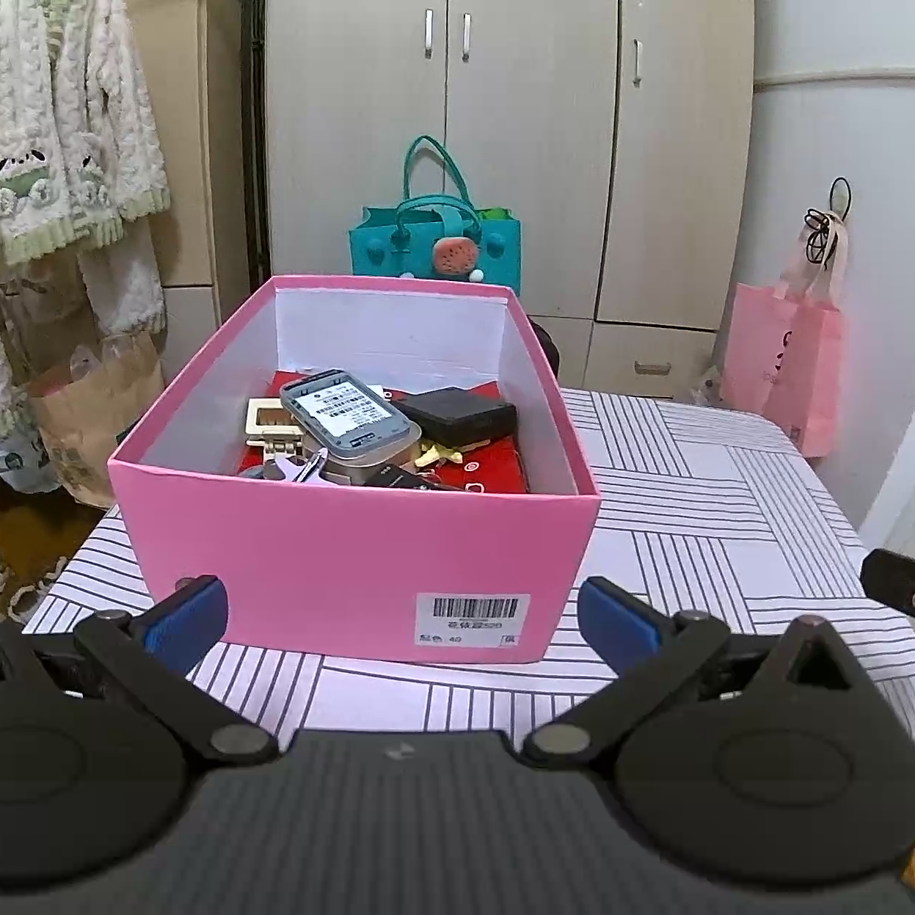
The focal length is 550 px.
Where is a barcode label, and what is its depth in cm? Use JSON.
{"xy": [474, 621], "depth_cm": 24.3}
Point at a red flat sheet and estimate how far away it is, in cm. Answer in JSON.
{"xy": [486, 471], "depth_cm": 36.0}
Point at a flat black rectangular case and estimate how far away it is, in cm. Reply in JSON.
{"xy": [455, 417], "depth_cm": 36.6}
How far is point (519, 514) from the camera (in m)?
0.206
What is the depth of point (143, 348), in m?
1.149
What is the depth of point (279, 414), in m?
0.409
